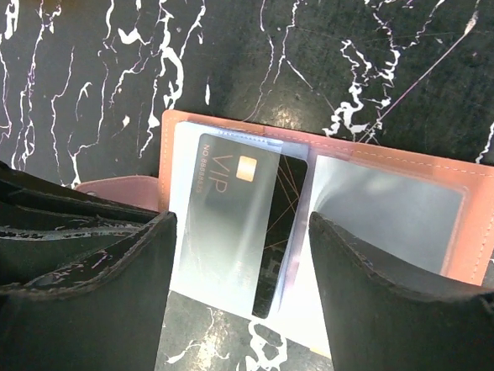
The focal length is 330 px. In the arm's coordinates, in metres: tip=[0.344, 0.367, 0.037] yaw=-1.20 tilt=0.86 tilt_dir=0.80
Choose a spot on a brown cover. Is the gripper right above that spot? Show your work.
Brown cover: at (486, 185)
Spot straight below the gripper: (253, 218)
Offset right in the image ≈ 0.094 m
Offset up in the image ≈ 0.019 m
Image right, in the arm's axes = (cos(yaw), sin(yaw)) = (cos(-1.20), sin(-1.20)) = (0.362, -0.932)
Image up, in the arm's axes = (-sin(yaw), cos(yaw)) = (0.932, 0.362)
Move = offset right * image right + offset up * image up = 0.094 * (0.362, -0.932) + 0.019 * (0.932, 0.362) = (0.052, -0.081) m
New position = tip + move = (0.344, 0.367) + (0.052, -0.081) = (0.396, 0.286) m
Length of the move = sqrt(0.052^2 + (-0.081)^2) = 0.096 m
Lined up (within 0.02 m)? 0.096 >= 0.02, so no
